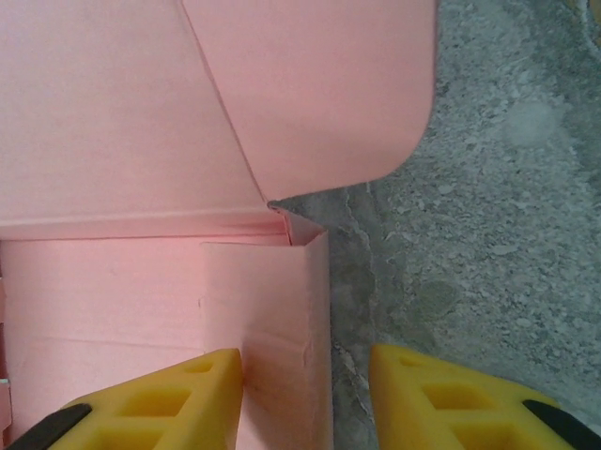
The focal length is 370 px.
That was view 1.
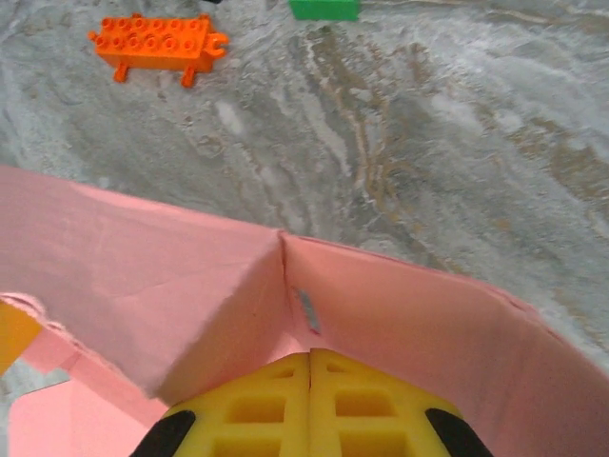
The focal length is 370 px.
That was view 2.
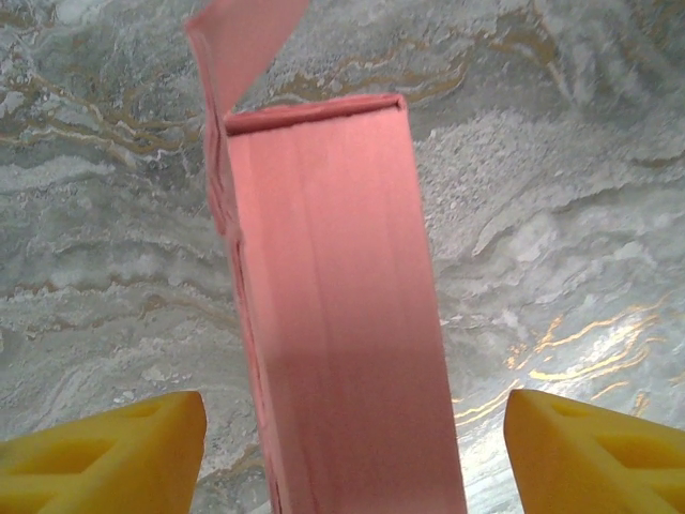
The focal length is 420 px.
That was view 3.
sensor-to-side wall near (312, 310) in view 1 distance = 79 millimeters
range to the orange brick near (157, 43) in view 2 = 276 millimeters
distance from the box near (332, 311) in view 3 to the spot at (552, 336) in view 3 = 146 millimeters
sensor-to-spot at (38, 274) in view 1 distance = 155 millimeters
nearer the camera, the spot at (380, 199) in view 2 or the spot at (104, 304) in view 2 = The spot at (104, 304) in view 2
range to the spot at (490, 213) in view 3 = 187 millimeters
